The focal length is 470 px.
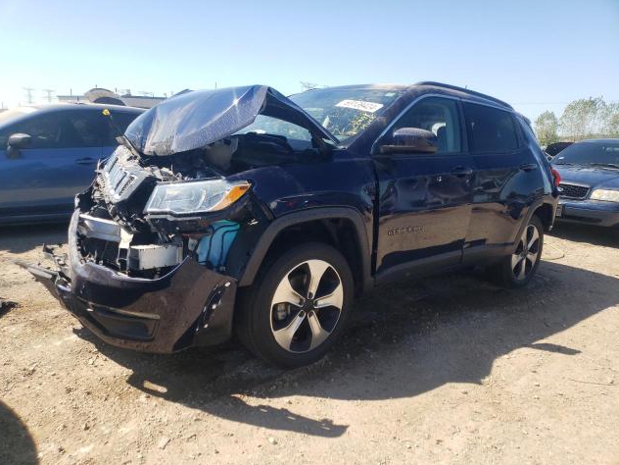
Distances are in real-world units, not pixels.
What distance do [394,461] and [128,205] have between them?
6.48 feet

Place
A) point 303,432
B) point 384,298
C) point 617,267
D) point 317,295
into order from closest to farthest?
point 303,432
point 317,295
point 384,298
point 617,267

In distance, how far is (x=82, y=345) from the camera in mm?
3159

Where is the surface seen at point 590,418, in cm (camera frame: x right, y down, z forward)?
(164, 108, 273)

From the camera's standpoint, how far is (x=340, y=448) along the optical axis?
2.32 meters

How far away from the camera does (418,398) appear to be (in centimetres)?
281

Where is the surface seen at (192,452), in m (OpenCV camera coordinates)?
(-0.56, 1.05, 2.24)

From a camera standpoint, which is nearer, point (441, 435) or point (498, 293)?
point (441, 435)

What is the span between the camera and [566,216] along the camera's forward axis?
298 inches

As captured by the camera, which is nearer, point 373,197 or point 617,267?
point 373,197

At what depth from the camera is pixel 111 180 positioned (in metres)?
3.25

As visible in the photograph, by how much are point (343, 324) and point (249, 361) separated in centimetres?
67

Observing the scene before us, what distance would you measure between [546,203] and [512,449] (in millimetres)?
3223

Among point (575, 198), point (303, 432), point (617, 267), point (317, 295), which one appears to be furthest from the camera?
point (575, 198)

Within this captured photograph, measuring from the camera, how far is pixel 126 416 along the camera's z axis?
8.09ft

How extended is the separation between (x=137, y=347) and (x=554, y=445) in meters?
2.27

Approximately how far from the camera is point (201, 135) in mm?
2844

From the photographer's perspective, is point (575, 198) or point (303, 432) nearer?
point (303, 432)

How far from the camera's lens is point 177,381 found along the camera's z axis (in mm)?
2805

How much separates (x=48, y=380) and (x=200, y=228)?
1.37 meters

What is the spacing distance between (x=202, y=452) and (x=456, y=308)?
275cm

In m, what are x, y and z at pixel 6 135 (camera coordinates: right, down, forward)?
(-3.68, -1.17, 5.69)

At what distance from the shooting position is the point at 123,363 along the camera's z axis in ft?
9.76
